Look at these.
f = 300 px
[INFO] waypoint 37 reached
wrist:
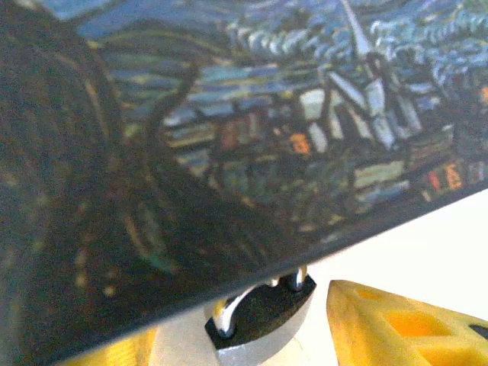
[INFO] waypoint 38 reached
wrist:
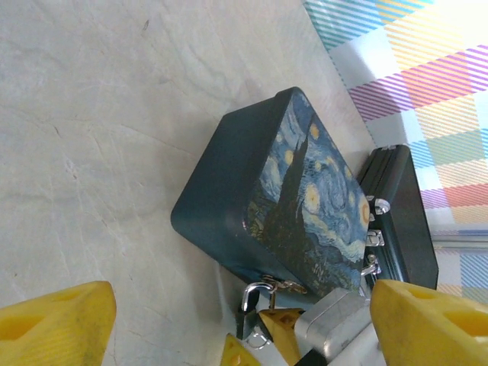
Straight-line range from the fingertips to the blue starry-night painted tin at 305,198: fourteen centimetres.
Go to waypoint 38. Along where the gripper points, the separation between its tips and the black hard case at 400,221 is thirty centimetres.
